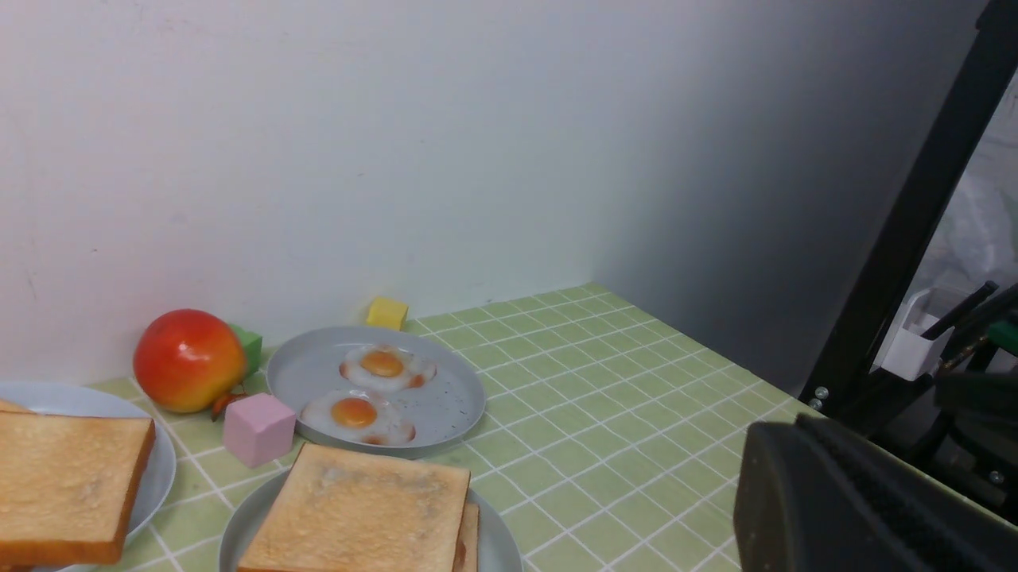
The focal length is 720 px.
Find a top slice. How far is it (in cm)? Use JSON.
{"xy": [366, 513], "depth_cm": 45.4}
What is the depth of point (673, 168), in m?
1.049
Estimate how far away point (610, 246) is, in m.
1.025
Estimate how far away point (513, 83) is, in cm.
75.3
